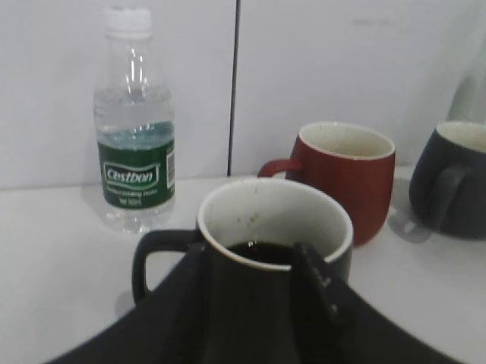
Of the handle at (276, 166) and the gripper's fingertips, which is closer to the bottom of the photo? the gripper's fingertips
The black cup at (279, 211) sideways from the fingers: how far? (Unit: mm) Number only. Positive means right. +20
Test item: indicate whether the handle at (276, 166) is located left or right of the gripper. right
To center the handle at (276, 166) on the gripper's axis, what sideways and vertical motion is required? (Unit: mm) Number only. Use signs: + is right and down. [+23, +31]
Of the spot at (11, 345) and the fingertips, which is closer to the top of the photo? the fingertips
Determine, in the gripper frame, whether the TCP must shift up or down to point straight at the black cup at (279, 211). down
